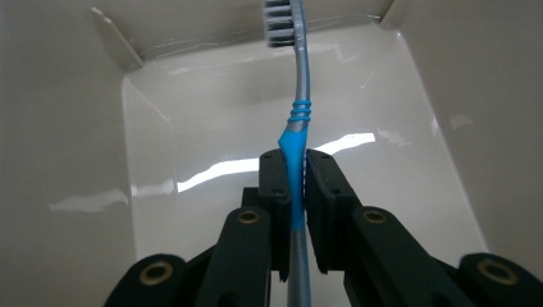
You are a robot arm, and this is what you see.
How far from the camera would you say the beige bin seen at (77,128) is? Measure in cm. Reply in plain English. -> 11.4 centimeters, roughly.
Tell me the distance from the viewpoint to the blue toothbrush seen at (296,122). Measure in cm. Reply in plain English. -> It's roughly 9.7 centimeters from the lens.
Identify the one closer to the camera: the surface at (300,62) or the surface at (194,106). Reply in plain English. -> The surface at (300,62), I think.
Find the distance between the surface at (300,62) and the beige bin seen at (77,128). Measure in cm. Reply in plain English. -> Straight line: 9.4 centimeters.
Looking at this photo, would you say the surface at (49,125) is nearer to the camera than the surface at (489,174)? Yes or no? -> yes
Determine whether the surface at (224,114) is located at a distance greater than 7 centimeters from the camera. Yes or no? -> yes
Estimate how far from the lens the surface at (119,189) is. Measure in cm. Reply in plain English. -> Depth: 13.7 centimeters.
